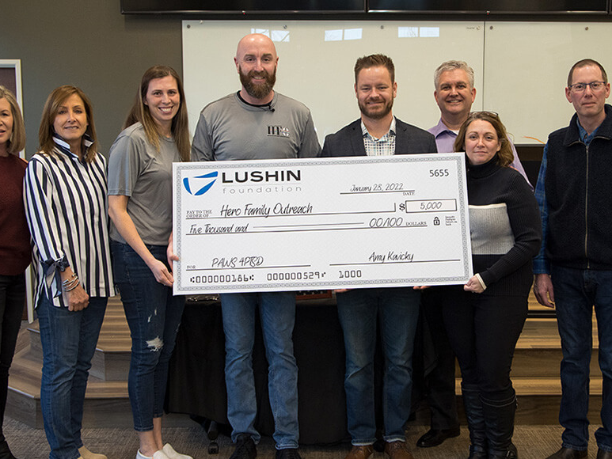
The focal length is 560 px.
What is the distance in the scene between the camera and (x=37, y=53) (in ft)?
15.1

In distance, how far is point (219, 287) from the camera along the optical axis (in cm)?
224

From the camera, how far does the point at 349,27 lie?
15.2ft

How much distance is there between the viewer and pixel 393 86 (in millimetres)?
2291

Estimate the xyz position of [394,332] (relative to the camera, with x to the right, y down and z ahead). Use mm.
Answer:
(373, 435, 2381)

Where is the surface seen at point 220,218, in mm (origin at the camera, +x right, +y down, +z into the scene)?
(-346, -47, 2282)

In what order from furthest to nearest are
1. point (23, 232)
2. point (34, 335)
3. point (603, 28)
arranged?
1. point (603, 28)
2. point (34, 335)
3. point (23, 232)

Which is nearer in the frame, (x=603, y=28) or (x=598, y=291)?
(x=598, y=291)

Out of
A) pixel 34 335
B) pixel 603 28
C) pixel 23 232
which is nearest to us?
pixel 23 232

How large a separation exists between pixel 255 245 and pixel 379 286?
0.53 m

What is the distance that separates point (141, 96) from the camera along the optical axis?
2.24 metres

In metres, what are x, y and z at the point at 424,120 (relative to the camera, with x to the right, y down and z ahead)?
(1.01, -0.93, 4.81)

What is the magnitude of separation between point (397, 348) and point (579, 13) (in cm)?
370

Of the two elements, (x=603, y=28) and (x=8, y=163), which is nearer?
(x=8, y=163)

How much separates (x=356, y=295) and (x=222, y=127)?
2.92ft

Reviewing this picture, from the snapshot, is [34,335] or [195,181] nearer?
[195,181]

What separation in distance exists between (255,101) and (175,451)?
1.57m

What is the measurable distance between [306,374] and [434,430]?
2.18 feet

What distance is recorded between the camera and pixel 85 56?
4614 mm

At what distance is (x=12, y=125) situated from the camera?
224 cm

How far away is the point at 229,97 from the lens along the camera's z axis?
2.37 m

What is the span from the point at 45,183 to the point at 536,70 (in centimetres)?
411

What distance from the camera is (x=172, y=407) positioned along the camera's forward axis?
2.66 metres
